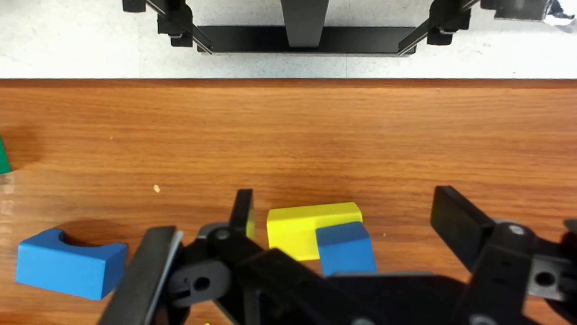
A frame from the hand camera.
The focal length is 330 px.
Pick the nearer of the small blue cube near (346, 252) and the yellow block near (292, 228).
small blue cube
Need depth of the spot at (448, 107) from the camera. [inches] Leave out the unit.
8.8
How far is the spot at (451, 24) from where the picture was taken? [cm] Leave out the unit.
27.7
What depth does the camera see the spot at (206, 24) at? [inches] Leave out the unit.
35.1
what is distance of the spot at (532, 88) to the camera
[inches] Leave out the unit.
8.7
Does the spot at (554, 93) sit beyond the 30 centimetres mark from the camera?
No.
